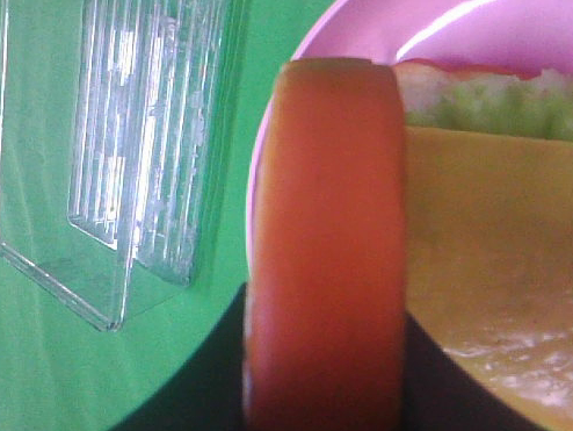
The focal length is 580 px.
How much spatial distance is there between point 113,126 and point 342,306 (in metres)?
0.29

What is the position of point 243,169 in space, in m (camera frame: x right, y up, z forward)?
(-0.021, 0.022, 0.278)

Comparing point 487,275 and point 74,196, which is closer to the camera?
point 487,275

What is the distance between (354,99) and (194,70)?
0.22m

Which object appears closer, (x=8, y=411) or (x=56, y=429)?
(x=56, y=429)

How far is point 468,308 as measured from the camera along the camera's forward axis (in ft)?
0.55

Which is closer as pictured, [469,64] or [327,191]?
[327,191]

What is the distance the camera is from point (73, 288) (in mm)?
303

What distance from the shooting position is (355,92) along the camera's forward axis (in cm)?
8.1

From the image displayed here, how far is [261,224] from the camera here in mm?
77

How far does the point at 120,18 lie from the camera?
323mm

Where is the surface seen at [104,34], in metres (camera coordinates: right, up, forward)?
(-0.105, 0.104, 0.332)

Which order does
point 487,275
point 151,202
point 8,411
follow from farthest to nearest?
point 8,411, point 151,202, point 487,275

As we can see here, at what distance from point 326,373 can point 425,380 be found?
1.8 centimetres

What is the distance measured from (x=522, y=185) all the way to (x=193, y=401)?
11.7cm

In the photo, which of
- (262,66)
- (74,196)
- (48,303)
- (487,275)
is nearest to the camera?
(487,275)

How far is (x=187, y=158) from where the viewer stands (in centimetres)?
29.7

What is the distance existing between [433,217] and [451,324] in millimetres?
31

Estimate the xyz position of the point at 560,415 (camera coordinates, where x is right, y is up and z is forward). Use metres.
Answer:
(0.075, -0.054, 0.163)

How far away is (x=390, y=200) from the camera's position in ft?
0.25

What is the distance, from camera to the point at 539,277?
15.9 centimetres

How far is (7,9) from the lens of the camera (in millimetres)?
315

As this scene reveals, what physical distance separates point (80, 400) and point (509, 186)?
32.2 centimetres
